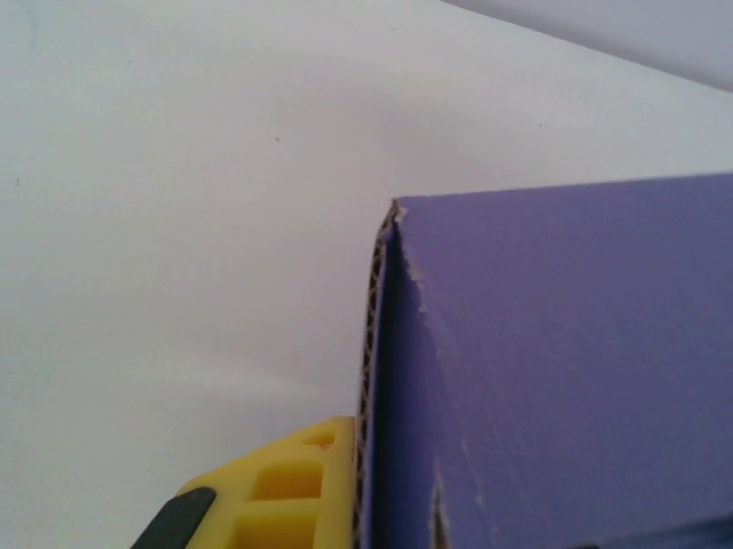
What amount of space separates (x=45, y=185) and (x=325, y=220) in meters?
0.144

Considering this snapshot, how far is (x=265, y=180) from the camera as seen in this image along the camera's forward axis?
0.256m

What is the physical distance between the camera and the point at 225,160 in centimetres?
25.5

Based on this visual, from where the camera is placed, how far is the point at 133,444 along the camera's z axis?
7.53 inches

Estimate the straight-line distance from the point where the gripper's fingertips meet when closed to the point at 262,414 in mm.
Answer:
129

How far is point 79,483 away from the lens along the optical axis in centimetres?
18.1

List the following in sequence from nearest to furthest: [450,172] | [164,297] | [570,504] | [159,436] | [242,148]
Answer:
1. [570,504]
2. [159,436]
3. [164,297]
4. [242,148]
5. [450,172]

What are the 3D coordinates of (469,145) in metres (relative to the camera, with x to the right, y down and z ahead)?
(0.072, -0.087, 0.304)

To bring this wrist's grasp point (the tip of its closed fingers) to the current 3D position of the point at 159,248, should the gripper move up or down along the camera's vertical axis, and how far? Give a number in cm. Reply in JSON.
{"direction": "up", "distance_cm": 4.8}

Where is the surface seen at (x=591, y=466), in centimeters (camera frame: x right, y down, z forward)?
(3.0, 2.5, 5.8)

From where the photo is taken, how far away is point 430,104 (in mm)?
310

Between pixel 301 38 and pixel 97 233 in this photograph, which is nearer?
pixel 97 233

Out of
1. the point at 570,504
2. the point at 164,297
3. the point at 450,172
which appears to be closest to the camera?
the point at 570,504

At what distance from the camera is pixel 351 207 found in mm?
263

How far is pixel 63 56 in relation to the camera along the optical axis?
10.05 inches

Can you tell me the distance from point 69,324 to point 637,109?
0.425 metres

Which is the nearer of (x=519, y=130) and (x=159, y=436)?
(x=159, y=436)

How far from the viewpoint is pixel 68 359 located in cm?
19.8

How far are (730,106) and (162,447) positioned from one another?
51.5 centimetres

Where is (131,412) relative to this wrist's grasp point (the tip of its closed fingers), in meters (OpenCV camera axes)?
(-0.103, 0.026, 0.103)

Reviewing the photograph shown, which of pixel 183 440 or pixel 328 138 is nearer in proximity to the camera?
pixel 183 440

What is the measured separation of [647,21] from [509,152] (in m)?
0.194

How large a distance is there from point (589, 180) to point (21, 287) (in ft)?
1.141

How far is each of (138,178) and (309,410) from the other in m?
0.151

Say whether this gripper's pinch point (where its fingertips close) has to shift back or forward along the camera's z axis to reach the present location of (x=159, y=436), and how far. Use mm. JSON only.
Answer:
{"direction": "forward", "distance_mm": 102}

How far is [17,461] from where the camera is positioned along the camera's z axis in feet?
0.589

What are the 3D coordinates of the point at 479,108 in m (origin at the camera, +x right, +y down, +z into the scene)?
(0.084, -0.119, 0.321)
